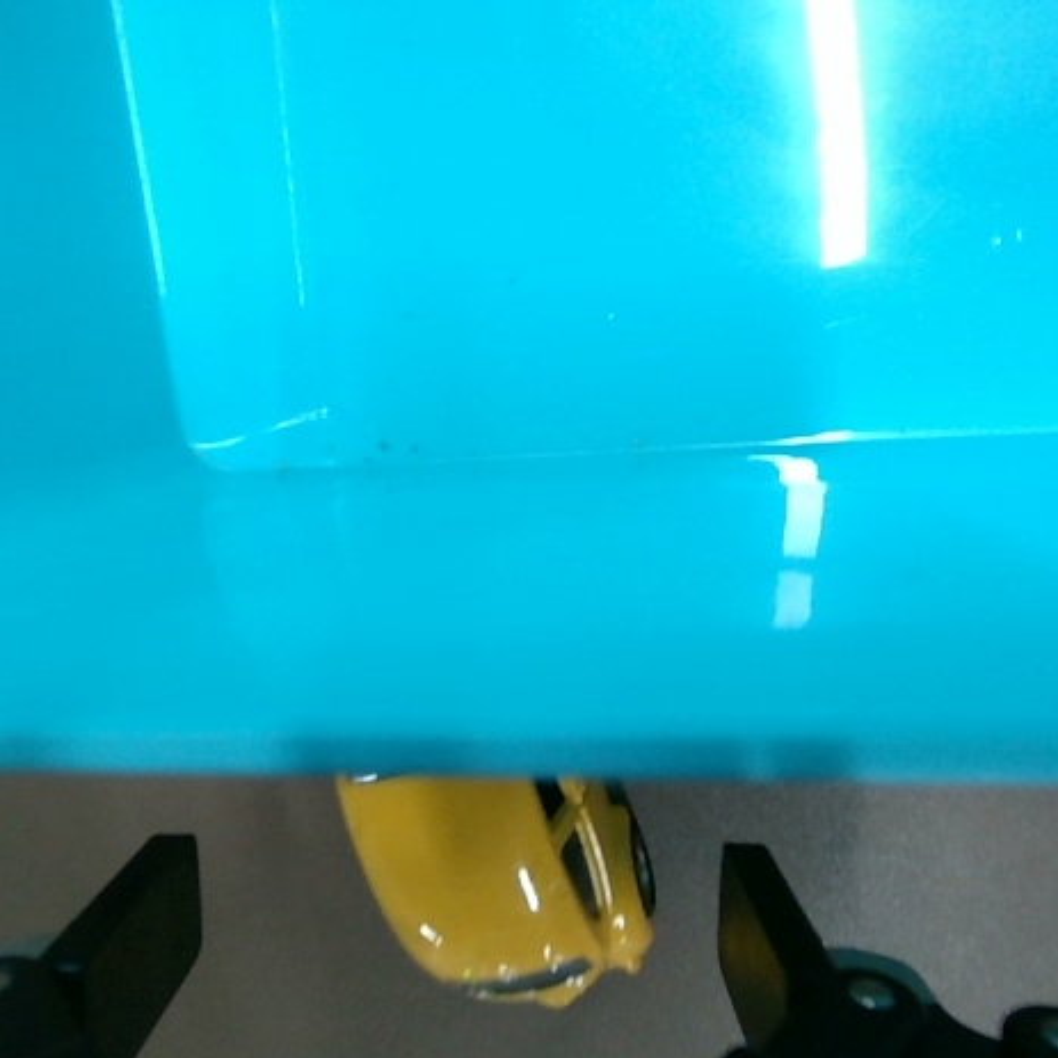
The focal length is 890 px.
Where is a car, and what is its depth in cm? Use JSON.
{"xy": [503, 887], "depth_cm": 15.6}
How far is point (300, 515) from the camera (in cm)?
14.2
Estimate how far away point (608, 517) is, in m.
0.13
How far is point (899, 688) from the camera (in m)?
0.08
